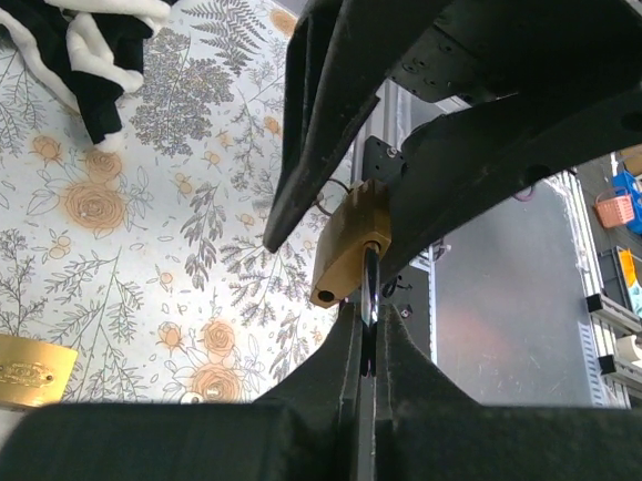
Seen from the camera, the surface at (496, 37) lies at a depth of 126 mm.
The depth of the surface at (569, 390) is 649 mm.
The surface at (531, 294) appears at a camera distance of 696 mm.
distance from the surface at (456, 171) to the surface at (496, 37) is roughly 43 mm
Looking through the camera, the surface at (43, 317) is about 344 mm away.
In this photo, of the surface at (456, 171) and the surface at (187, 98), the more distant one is the surface at (187, 98).
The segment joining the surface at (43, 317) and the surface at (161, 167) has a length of 159 mm.
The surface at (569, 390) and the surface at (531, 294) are 149 mm apart.
